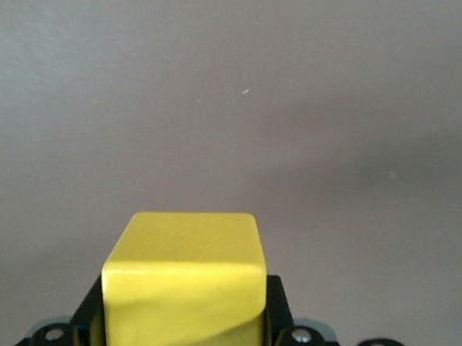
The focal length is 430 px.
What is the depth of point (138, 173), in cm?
38.7
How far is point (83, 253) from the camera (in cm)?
40.1
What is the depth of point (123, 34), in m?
0.36
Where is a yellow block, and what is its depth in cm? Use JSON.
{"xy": [185, 274], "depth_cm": 12.2}
